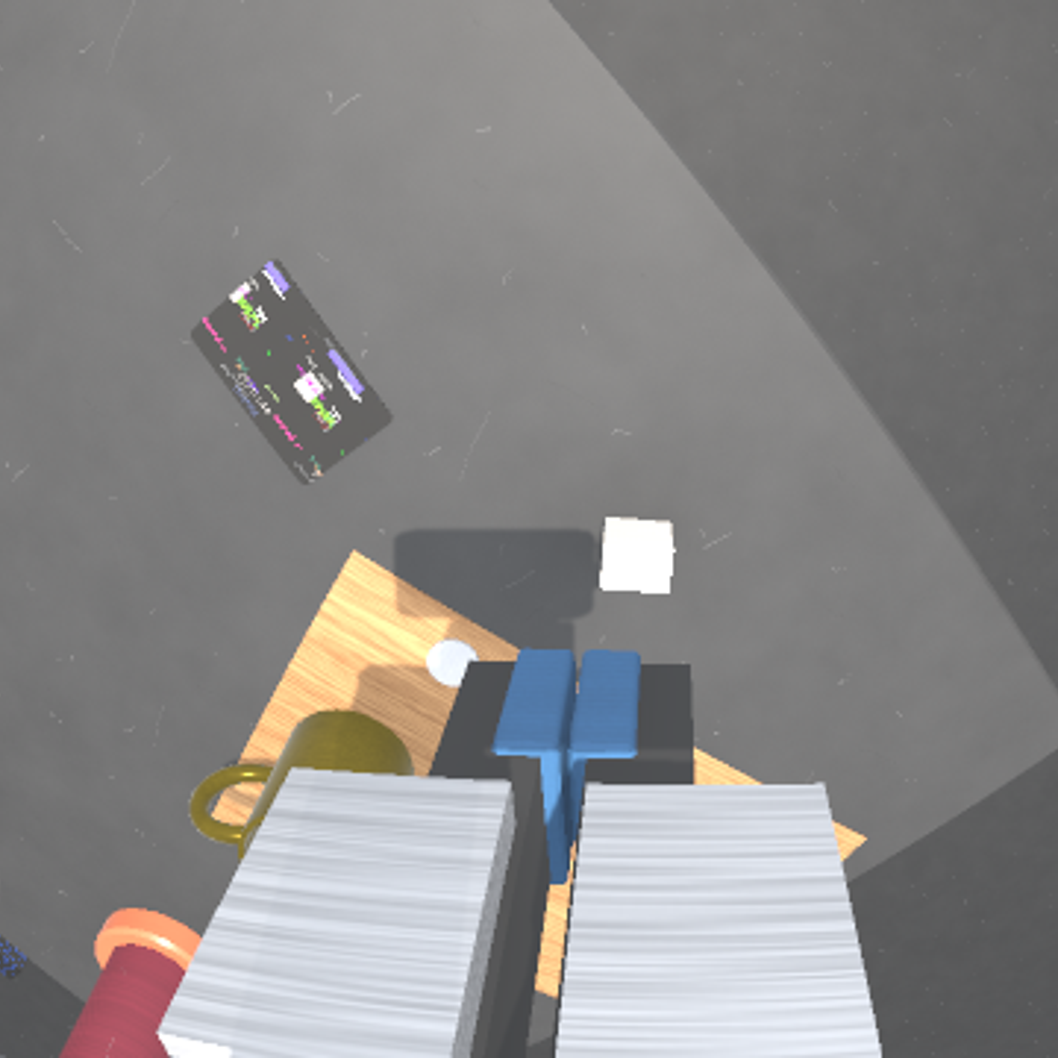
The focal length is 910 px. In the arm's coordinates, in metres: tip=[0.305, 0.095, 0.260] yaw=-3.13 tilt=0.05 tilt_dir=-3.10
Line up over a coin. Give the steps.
Coin: at (451, 662)
Where the gripper would land: (612, 322)
Offset right in the picture ≈ -0.078 m
Offset up in the picture ≈ -0.155 m
Picture right, in the arm's axes = (cos(yaw), sin(yaw)) = (cos(-3.13), sin(-3.13)) = (-1.000, -0.012)
Picture up, in the arm's axes = (-sin(yaw), cos(yaw)) = (0.012, -1.000)
Move = offset right * picture right + offset up * picture up = -0.078 * (-1.000, -0.012) + (-0.155) * (0.012, -1.000) = (0.076, 0.156) m
New position = tip + move = (0.305, 0.095) + (0.076, 0.156) = (0.381, 0.251) m
Length of the move = sqrt(0.076^2 + 0.156^2) = 0.174 m
Lined up to begin with (within 0.02 m)? 0.174 >= 0.02, so no
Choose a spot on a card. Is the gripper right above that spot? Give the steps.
Card: at (289, 374)
Where the gripper would land: (612, 322)
Offset right in the picture ≈ -0.137 m
Offset up in the picture ≈ -0.017 m
Picture right, in the arm's axes = (cos(yaw), sin(yaw)) = (cos(-3.13), sin(-3.13)) = (-1.000, -0.012)
Picture up, in the arm's axes = (-sin(yaw), cos(yaw)) = (0.012, -1.000)
Move = offset right * picture right + offset up * picture up = -0.137 * (-1.000, -0.012) + (-0.017) * (0.012, -1.000) = (0.137, 0.019) m
New position = tip + move = (0.305, 0.095) + (0.137, 0.019) = (0.442, 0.114) m
Length of the move = sqrt(0.137^2 + 0.019^2) = 0.138 m
Lined up (within 0.02 m)? 0.138 >= 0.02, so no
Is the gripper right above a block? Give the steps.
Block: at (636, 556)
Where the gripper would land: (612, 322)
Offset right in the picture ≈ 0.009 m
Offset up in the picture ≈ -0.090 m
Picture right, in the arm's axes = (cos(yaw), sin(yaw)) = (cos(-3.13), sin(-3.13)) = (-1.000, -0.012)
Picture up, in the arm's axes = (-sin(yaw), cos(yaw)) = (0.012, -1.000)
Move = offset right * picture right + offset up * picture up = 0.009 * (-1.000, -0.012) + (-0.090) * (0.012, -1.000) = (-0.010, 0.090) m
New position = tip + move = (0.305, 0.095) + (-0.010, 0.090) = (0.295, 0.185) m
Length of the move = sqrt((-0.010)^2 + 0.090^2) = 0.091 m
Lined up (within 0.02 m)? 0.091 >= 0.02, so no
